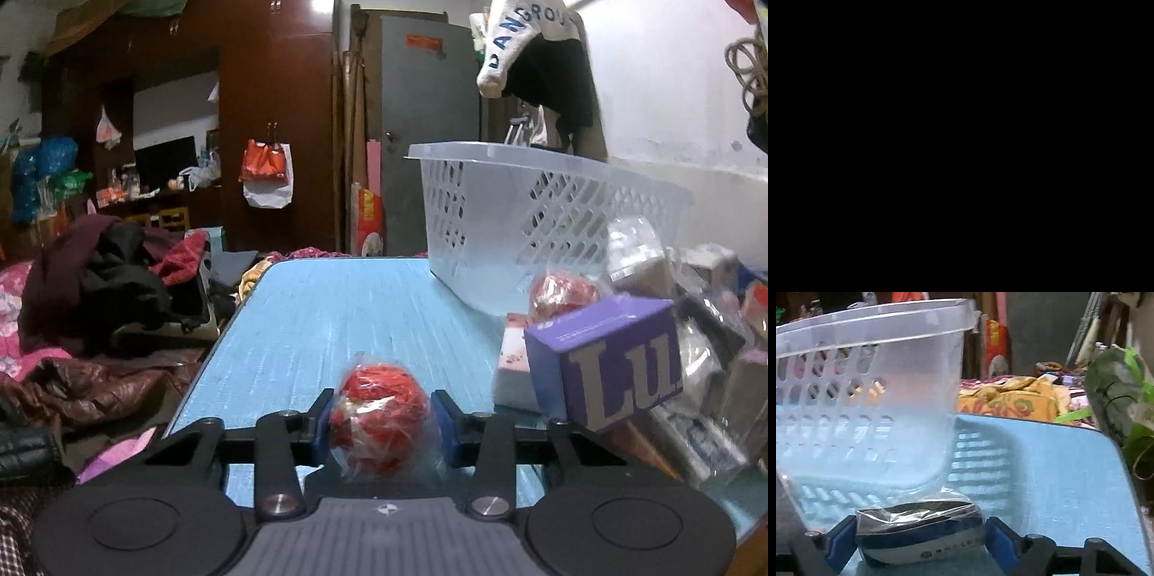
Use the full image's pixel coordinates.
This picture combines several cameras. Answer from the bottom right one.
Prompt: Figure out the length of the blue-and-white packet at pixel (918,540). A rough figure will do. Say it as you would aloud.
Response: six centimetres

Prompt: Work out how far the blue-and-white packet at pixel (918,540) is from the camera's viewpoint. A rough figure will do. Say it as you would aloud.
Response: twelve centimetres

